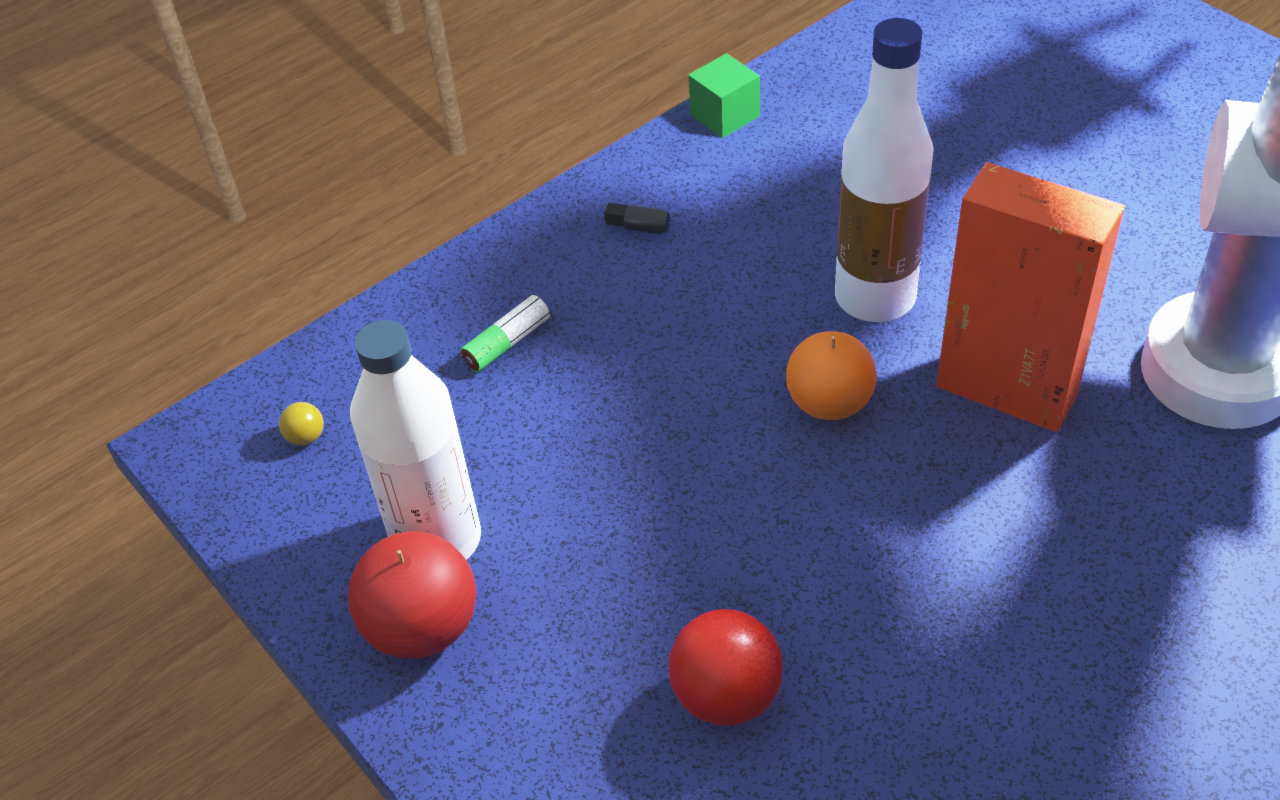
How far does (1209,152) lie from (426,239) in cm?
161.9

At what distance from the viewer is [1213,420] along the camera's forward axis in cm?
100.1

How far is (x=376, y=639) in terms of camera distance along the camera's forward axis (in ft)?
2.93

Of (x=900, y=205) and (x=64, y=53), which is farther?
(x=64, y=53)

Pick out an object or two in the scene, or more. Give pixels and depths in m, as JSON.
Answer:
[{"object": "battery", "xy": [505, 333], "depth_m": 1.080}]

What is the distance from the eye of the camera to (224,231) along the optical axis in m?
2.43

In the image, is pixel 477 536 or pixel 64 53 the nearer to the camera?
pixel 477 536

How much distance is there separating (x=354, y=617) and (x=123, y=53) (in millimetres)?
2167

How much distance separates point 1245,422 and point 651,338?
1.346 ft

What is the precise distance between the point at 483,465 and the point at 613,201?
276 millimetres

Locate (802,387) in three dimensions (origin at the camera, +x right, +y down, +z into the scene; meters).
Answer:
(0.109, -0.008, 1.003)

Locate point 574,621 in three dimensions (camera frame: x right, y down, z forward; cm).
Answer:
(-4.1, 13.9, 94.0)

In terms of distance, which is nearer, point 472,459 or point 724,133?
point 472,459

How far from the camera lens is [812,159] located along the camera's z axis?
3.974 ft

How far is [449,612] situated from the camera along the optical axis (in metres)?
0.89

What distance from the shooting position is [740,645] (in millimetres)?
847

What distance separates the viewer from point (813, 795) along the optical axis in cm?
85.5

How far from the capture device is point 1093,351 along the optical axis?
3.479ft
